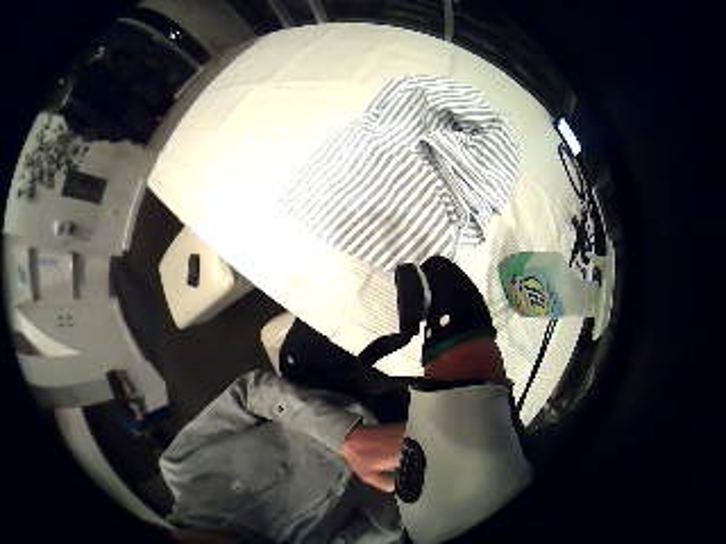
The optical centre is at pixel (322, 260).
| deeper object, the surface at (250, 114) vs the surface at (452, 130) | surface at (250, 114) |
| distance from camera to the surface at (366, 275) (inches) | 9.5 |
| the surface at (228, 184) z-depth (inches) | 12.3 |
| sensor-to-surface at (334, 200) distance (inches) | 9.8 |
| measured depth of the surface at (425, 205) (inches) | 8.1 |
| the surface at (452, 130)–the surface at (228, 184) distance (inches) | 15.7 |
